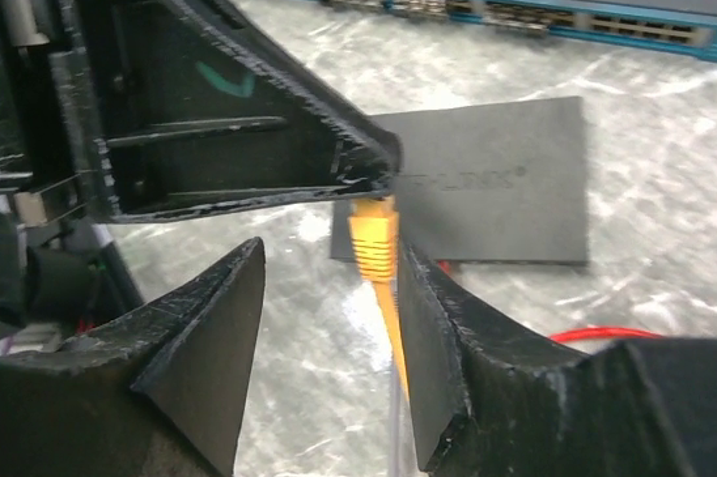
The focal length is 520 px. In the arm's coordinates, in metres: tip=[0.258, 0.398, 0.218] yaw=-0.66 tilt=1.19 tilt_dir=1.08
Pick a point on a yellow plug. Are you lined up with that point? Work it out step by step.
Yellow plug: pixel (372, 224)
Going straight down, the gripper lands at: (355, 262)
Gap right in the picture ≈ 0.008 m
Gap up in the picture ≈ 0.011 m
Picture right, in the arm's axes = (cos(yaw), sin(yaw)) = (cos(-0.66), sin(-0.66)) = (0.790, -0.613)
Picture up, in the arm's axes = (-sin(yaw), cos(yaw)) = (0.613, 0.790)
Move = gap right × picture right + gap up × picture up = 0.008 × (0.790, -0.613) + 0.011 × (0.613, 0.790) = (0.013, 0.004) m
New position = tip + move = (0.258, 0.398) + (0.013, 0.004) = (0.271, 0.402) m
Length of the move = √(0.013² + 0.004²) = 0.014 m
Lined up (within 0.02 m)? 0.014 < 0.02, so yes
